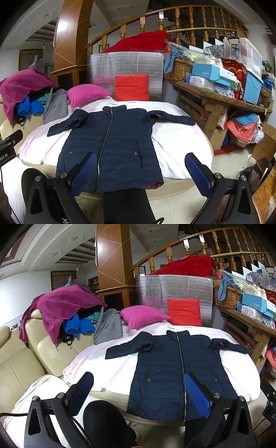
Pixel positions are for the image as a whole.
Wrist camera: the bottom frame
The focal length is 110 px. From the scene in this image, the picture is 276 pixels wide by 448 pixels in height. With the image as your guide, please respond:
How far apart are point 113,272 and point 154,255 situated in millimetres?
609

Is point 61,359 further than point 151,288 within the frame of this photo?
No

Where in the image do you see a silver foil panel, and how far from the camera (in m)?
(172, 289), 1.158 m

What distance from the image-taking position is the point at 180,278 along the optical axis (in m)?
1.047

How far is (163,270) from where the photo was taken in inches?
42.17

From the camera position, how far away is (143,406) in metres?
0.361

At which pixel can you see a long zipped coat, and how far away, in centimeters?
(174, 371), 44.8 centimeters

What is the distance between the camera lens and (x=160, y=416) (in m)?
0.324

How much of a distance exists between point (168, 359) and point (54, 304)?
82.6 cm

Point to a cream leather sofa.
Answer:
(20, 369)

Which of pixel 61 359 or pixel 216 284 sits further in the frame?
pixel 216 284

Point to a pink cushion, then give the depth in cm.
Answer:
[143, 316], 86.0 cm

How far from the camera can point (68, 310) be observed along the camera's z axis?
1.978 ft

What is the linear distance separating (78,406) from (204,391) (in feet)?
0.353

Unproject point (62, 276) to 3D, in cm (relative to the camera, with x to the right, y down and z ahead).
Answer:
(-321.0, -278.2, 292.9)

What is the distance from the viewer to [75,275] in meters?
3.533

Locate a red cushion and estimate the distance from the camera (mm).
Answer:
(184, 311), 1108 mm

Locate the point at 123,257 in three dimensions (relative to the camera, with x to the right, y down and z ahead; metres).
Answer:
(-0.174, -0.995, 0.939)

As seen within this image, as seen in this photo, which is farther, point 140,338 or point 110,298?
point 110,298

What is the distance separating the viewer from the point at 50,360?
19.86 inches

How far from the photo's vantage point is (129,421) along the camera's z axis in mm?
563

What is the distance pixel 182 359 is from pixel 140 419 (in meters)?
0.390

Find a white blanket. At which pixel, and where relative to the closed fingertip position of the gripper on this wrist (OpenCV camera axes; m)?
(107,361), offset (-0.179, 0.079, 0.459)
